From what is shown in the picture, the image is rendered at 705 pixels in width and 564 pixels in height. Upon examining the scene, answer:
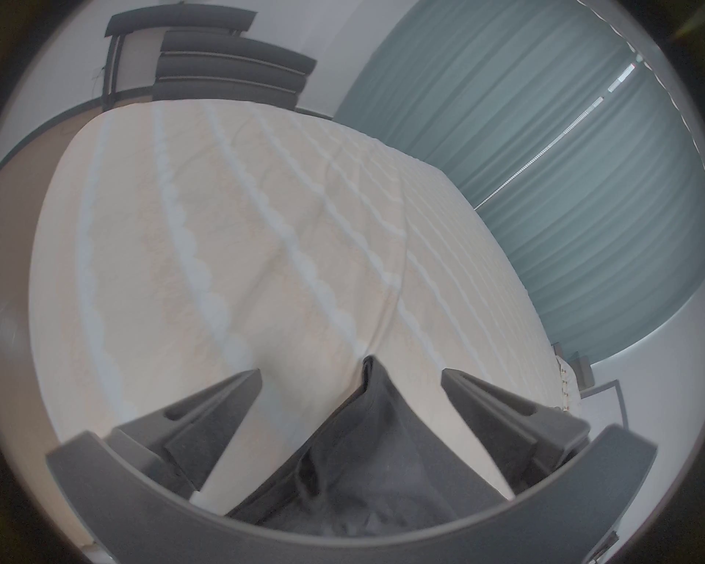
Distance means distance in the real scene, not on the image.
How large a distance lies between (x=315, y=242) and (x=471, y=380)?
0.156 metres

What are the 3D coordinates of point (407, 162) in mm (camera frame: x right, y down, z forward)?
(192, -413, 578)

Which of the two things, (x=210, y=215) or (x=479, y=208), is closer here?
(x=210, y=215)

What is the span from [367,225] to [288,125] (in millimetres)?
245

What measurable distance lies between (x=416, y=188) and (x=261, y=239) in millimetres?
428

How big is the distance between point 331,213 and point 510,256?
4.943 feet

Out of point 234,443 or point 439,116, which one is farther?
point 439,116

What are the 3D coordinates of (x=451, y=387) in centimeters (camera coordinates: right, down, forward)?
(4.9, 5.2, 8.0)

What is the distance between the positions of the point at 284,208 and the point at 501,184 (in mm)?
1498

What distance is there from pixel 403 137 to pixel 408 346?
1.721 meters

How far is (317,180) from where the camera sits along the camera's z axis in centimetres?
22.6

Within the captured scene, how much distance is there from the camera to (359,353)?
145 millimetres

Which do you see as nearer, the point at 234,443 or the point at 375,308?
the point at 234,443

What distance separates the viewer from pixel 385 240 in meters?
0.235

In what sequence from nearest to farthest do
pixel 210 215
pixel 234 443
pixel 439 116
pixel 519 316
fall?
1. pixel 234 443
2. pixel 210 215
3. pixel 519 316
4. pixel 439 116

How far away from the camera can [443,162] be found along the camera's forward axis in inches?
47.04

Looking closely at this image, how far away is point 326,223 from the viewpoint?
19.4cm

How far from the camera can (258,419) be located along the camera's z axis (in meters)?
0.089

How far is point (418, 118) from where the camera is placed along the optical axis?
1.163 metres

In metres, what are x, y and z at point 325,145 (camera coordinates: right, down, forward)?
(-0.047, -0.244, 0.294)

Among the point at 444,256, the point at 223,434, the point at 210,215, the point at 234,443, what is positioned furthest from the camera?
the point at 444,256

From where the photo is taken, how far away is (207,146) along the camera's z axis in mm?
154

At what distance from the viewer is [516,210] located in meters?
1.007
